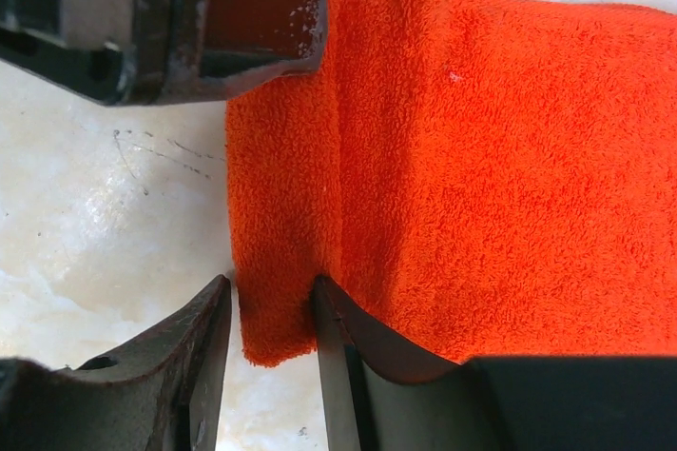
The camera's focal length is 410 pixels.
<question>am i left of the orange-red towel at (459, 170)
(Y/N)</question>
<answer>Y.</answer>
<question>Forward gap along the tool axis between gripper tips and the orange-red towel at (459, 170)?</question>
<answer>Approx. 2.5 cm.</answer>
